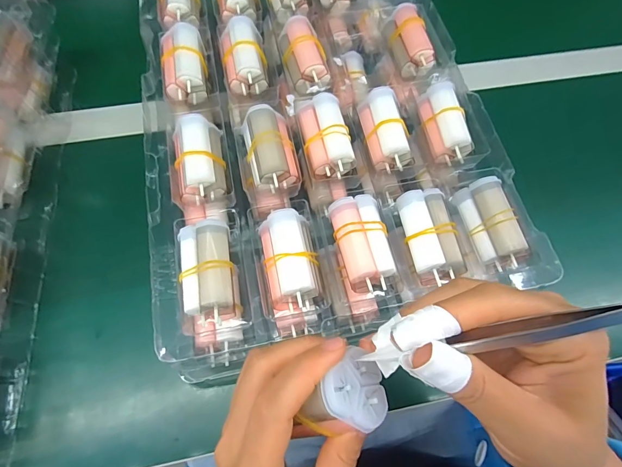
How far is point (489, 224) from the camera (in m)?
0.249
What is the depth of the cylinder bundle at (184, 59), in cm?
30.2
